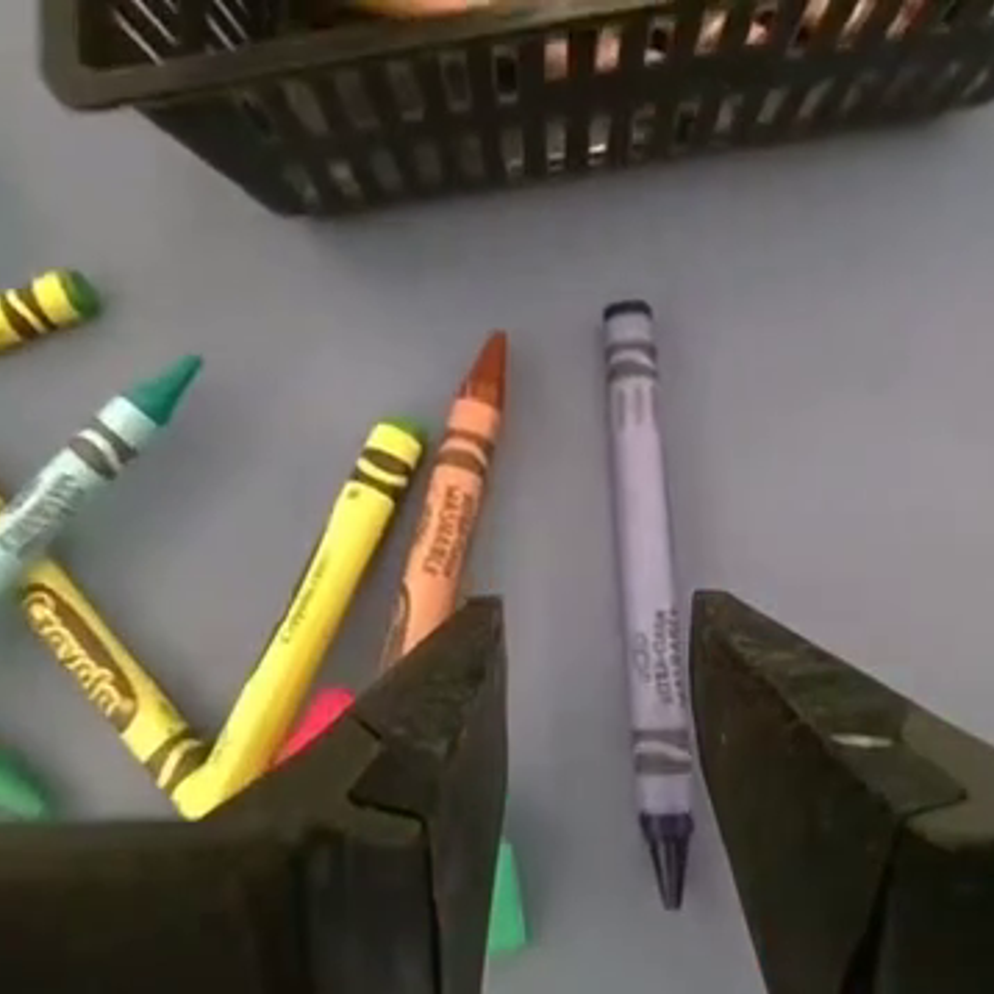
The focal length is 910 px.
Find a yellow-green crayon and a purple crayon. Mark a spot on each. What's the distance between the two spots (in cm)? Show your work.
Yellow-green crayon: pixel (87, 651), depth ≈ 14.0 cm
Purple crayon: pixel (631, 356), depth ≈ 14.7 cm
Difference in the image plane ≈ 9.7 cm
Depth difference = 14.7 − 14.0 = 0.7 cm
Total distance = √(difference in the image plane² + depth difference²) = √(9.7² + 0.7²) = 9.7 cm
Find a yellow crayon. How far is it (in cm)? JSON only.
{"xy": [262, 720], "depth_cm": 13.0}
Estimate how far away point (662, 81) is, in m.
0.13
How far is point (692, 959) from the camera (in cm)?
12.8
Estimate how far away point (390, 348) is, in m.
0.16
